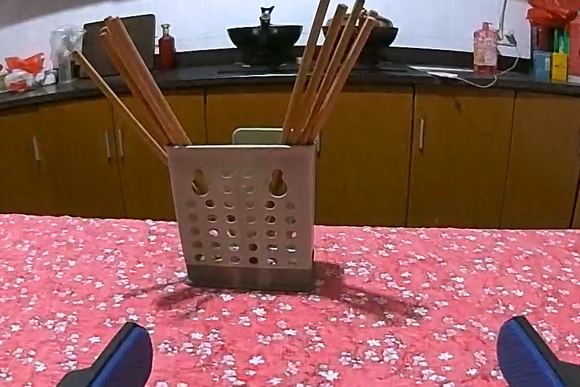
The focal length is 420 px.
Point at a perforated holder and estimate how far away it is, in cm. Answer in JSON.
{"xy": [245, 199], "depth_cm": 36.8}
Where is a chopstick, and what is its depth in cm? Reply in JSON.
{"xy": [291, 117], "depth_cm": 33.6}
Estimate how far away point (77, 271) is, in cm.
41.1
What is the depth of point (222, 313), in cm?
36.3
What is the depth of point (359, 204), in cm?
162.3
